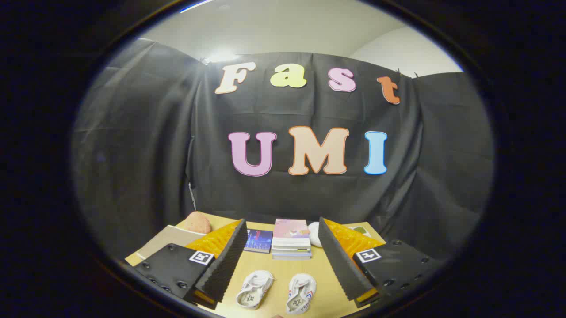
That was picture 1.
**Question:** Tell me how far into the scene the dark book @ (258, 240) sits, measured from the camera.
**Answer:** 574 mm.

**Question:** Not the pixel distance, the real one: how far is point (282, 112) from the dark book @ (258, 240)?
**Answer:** 817 mm.

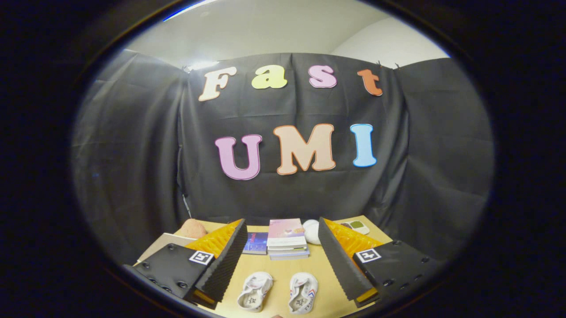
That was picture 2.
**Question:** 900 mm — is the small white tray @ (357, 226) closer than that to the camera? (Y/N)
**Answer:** Y.

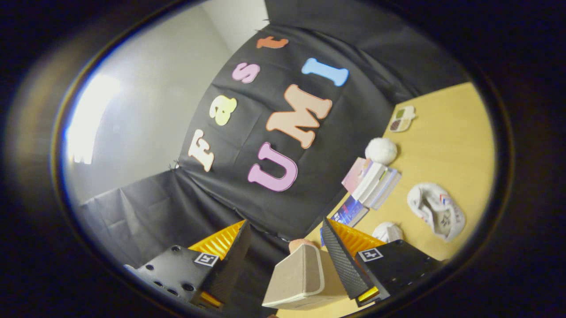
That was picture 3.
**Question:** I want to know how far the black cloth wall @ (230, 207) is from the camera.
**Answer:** 1013 mm.

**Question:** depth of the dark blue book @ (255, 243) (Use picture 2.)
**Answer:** 562 mm.

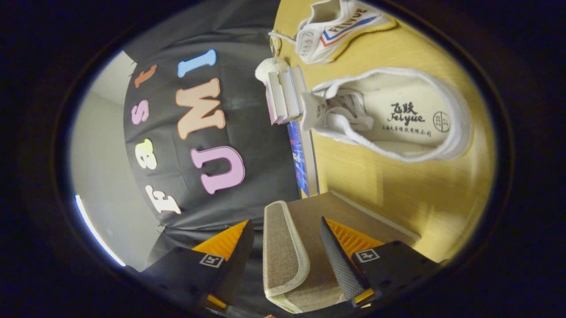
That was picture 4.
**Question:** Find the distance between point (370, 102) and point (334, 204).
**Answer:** 228 mm.

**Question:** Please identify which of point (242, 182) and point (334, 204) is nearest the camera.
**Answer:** Point (334, 204).

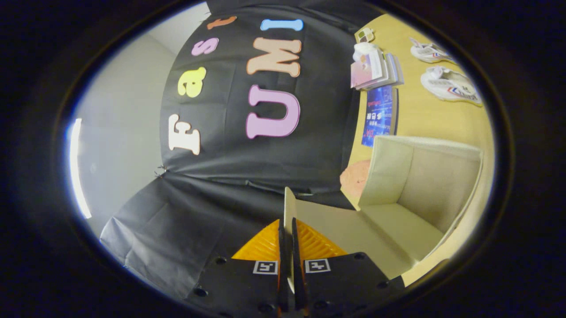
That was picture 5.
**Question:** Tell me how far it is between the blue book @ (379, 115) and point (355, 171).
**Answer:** 254 mm.

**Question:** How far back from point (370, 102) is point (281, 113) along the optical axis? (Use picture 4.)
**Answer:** 228 mm.

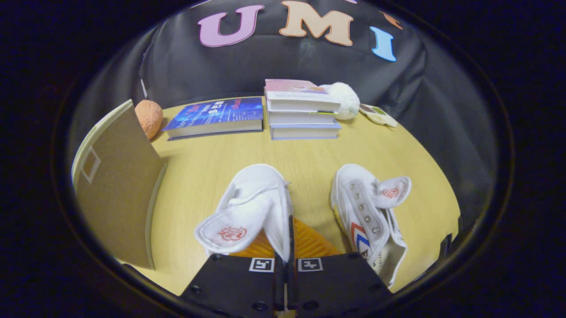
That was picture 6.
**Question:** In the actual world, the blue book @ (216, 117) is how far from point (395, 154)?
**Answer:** 487 mm.

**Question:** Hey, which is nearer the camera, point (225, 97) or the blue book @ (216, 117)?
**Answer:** The blue book @ (216, 117).

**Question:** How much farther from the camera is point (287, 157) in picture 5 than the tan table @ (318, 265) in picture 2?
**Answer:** 388 mm.

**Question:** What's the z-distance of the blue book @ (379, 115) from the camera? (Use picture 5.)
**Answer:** 418 mm.

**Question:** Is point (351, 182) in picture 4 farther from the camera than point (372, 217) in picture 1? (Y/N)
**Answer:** N.

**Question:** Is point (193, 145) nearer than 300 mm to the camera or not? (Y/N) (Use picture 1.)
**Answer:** N.

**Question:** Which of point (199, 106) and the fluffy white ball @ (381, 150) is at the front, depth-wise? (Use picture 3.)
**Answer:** The fluffy white ball @ (381, 150).

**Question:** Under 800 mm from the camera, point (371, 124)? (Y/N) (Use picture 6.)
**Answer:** Y.

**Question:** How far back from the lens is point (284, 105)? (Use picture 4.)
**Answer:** 359 mm.

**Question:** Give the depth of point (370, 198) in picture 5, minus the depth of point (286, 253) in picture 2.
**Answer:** -199 mm.

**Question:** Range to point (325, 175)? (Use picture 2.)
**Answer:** 871 mm.

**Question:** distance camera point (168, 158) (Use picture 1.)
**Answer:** 720 mm.

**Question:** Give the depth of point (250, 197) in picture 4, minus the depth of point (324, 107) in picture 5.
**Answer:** 128 mm.

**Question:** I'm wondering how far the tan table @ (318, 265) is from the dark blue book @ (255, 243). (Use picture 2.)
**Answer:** 302 mm.

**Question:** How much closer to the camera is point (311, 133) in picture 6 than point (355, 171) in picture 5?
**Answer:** 144 mm.

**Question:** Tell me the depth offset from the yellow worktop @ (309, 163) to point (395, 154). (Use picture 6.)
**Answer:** 50 mm.

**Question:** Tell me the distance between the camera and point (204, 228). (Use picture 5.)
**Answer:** 573 mm.

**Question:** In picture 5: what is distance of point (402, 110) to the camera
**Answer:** 334 mm.

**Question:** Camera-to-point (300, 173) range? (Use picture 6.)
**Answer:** 253 mm.

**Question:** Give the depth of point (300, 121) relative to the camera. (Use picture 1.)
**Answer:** 831 mm.

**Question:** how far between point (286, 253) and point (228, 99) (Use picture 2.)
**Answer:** 1053 mm.

